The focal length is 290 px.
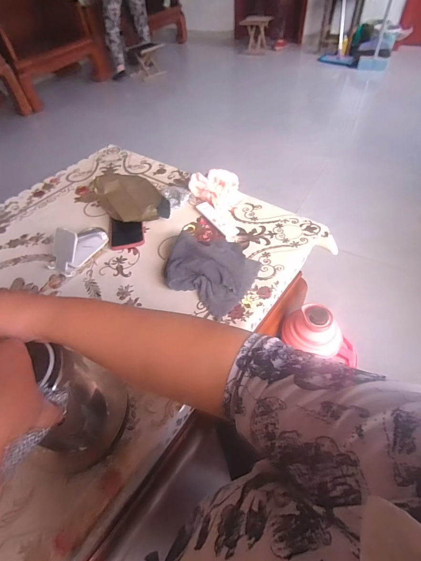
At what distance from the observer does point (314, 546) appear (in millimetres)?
181

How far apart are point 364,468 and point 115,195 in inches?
28.17

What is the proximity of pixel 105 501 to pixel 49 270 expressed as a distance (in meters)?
0.460

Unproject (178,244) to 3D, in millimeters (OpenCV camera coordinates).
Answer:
(-67, -76, 626)

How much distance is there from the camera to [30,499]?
392 mm

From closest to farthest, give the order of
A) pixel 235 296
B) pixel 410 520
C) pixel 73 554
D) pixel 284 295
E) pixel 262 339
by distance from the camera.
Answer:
pixel 410 520 → pixel 262 339 → pixel 73 554 → pixel 235 296 → pixel 284 295

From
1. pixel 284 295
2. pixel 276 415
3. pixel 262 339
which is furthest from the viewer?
pixel 284 295

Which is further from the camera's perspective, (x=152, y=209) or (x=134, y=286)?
(x=152, y=209)

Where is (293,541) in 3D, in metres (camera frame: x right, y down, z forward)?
(0.053, 0.167, 0.189)

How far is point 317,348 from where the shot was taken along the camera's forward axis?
2.288 feet

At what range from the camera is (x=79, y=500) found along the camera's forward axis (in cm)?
39.0

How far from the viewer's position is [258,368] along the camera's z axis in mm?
274

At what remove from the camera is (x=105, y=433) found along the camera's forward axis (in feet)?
1.352

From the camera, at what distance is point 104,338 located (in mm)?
302

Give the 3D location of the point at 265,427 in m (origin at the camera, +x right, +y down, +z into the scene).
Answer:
(0.045, 0.121, 0.244)

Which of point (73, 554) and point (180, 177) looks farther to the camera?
point (180, 177)

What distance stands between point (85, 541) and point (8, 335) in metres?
0.292

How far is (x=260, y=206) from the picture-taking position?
75.6 centimetres

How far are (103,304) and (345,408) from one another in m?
0.246

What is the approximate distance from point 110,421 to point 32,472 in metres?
0.121

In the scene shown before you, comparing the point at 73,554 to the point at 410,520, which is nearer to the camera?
the point at 410,520

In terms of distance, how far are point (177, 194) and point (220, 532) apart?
0.697 metres

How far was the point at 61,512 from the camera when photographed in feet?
1.252
